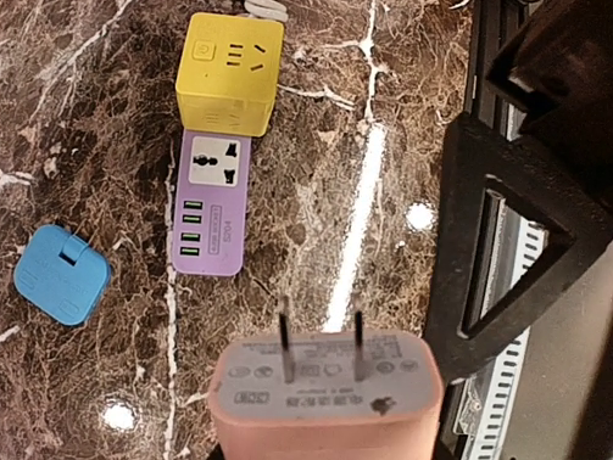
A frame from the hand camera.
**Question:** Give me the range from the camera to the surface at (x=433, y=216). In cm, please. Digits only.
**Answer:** 35.9

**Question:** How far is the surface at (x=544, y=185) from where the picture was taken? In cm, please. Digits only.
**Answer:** 11.3

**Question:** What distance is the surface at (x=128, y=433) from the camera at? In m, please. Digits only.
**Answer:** 0.271

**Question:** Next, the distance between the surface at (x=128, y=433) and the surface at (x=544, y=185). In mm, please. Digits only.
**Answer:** 310

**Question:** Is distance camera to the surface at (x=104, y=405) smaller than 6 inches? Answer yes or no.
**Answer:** No.

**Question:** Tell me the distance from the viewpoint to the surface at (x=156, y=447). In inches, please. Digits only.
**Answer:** 10.8

